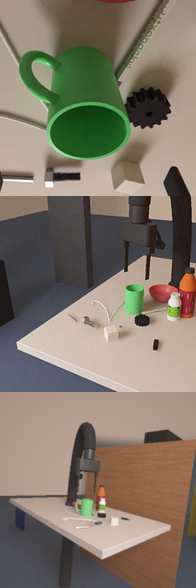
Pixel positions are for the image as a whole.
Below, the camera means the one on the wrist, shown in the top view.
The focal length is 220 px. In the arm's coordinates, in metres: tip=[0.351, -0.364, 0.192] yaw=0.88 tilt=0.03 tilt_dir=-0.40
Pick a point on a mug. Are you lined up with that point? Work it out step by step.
Mug: pixel (76, 88)
Spot straight below the gripper: (77, 65)
Offset right in the picture ≈ -0.003 m
Offset up in the picture ≈ 0.019 m (measured parallel to the ground, though from here the point appears below the landing spot)
Picture right, in the arm's axes = (cos(yaw), sin(yaw)) = (cos(0.88), sin(0.88)) = (0.637, 0.771)
Picture up, in the arm's axes = (-sin(yaw), cos(yaw)) = (-0.771, 0.637)
Move = offset right · picture right + offset up · picture up = -0.003 · (0.637, 0.771) + 0.019 · (-0.771, 0.637) = (-0.017, 0.010) m
New position = tip + move = (0.351, -0.364) + (-0.017, 0.010) = (0.334, -0.354) m
Distance to move = √((-0.017)² + 0.010²) = 0.01972 m
Lined up (within 0.02 m)? 0.01972 < 0.02, so yes
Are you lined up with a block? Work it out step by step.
Block: pixel (127, 177)
Spot straight below the gripper: (77, 65)
Offset right in the picture ≈ 0.078 m
Offset up in the picture ≈ -0.171 m
Picture right, in the arm's axes = (cos(yaw), sin(yaw)) = (cos(0.88), sin(0.88)) = (0.637, 0.771)
Picture up, in the arm's axes = (-sin(yaw), cos(yaw)) = (-0.771, 0.637)
Move = offset right · picture right + offset up · picture up = 0.078 · (0.637, 0.771) + (-0.171) · (-0.771, 0.637) = (0.182, -0.049) m
New position = tip + move = (0.351, -0.364) + (0.182, -0.049) = (0.533, -0.413) m
Distance to move = √(0.182² + (-0.049)²) = 0.188 m
Lined up (within 0.02 m)? 0.188 ≥ 0.02, so no
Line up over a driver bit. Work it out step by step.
Driver bit: pixel (17, 178)
Spot straight below the gripper: (77, 65)
Offset right in the picture ≈ -0.092 m
Offset up in the picture ≈ -0.214 m
Picture right, in the arm's axes = (cos(yaw), sin(yaw)) = (cos(0.88), sin(0.88)) = (0.637, 0.771)
Picture up, in the arm's axes = (-sin(yaw), cos(yaw)) = (-0.771, 0.637)
Move = offset right · picture right + offset up · picture up = -0.092 · (0.637, 0.771) + (-0.214) · (-0.771, 0.637) = (0.106, -0.207) m
New position = tip + move = (0.351, -0.364) + (0.106, -0.207) = (0.457, -0.571) m
Distance to move = √(0.106² + (-0.207)²) = 0.233 m
Lined up before moving (within 0.02 m)? 0.233 ≥ 0.02, so no
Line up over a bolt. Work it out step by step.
Bolt: pixel (59, 177)
Spot straight below the gripper: (77, 65)
Offset right in the picture ≈ -0.022 m
Offset up in the picture ≈ -0.193 m
Picture right, in the arm's axes = (cos(yaw), sin(yaw)) = (cos(0.88), sin(0.88)) = (0.637, 0.771)
Picture up, in the arm's axes = (-sin(yaw), cos(yaw)) = (-0.771, 0.637)
Move = offset right · picture right + offset up · picture up = -0.022 · (0.637, 0.771) + (-0.193) · (-0.771, 0.637) = (0.135, -0.140) m
New position = tip + move = (0.351, -0.364) + (0.135, -0.140) = (0.486, -0.504) m
Distance to move = √(0.135² + (-0.140)²) = 0.194 m
Lined up before moving (within 0.02 m)? 0.194 ≥ 0.02, so no
